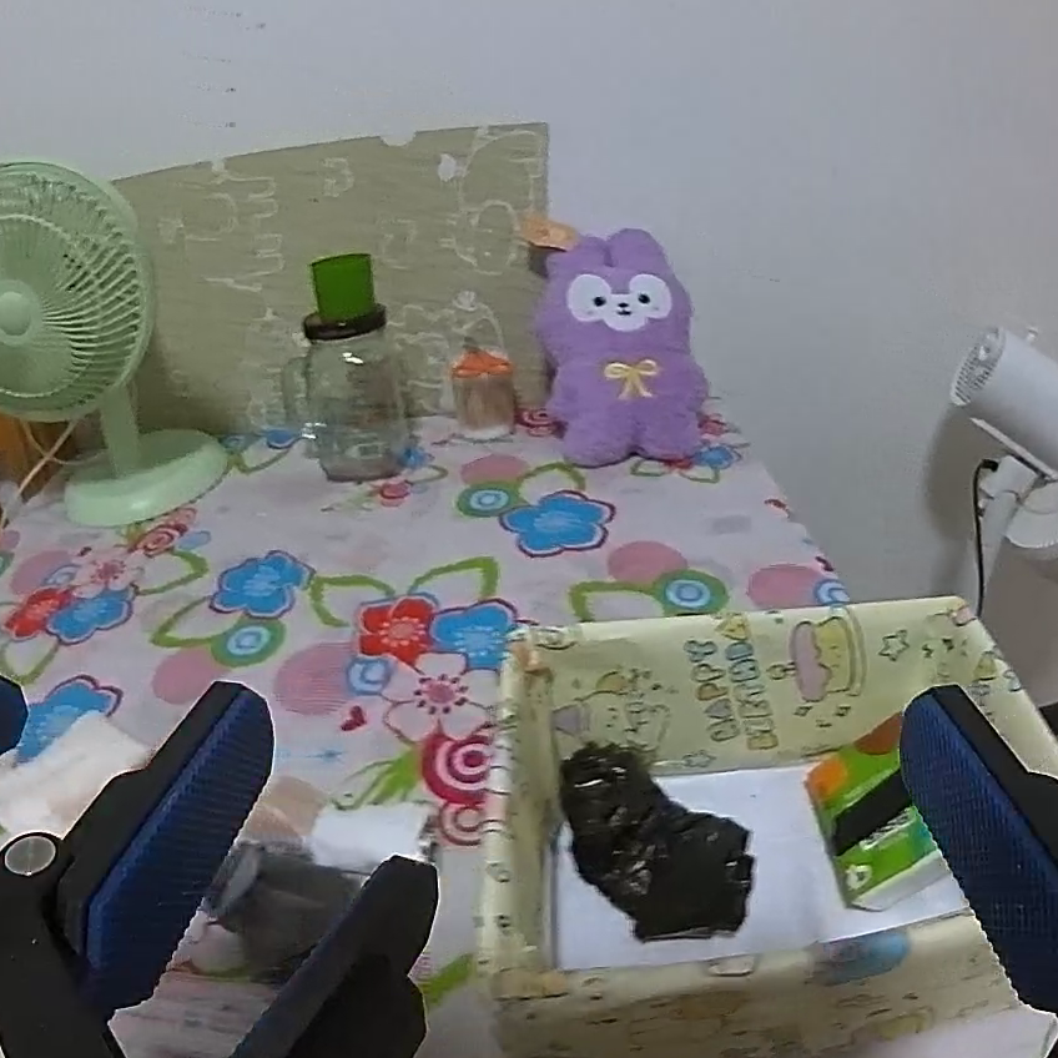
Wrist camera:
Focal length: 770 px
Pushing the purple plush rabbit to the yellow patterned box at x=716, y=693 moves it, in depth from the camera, closer
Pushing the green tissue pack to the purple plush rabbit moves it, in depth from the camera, farther
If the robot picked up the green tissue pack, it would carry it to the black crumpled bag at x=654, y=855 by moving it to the left in the frame.
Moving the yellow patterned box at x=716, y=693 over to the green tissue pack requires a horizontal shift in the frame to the right.
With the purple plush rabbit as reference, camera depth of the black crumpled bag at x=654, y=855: closer.
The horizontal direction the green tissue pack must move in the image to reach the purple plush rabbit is left.
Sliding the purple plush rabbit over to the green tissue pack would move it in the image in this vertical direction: down.
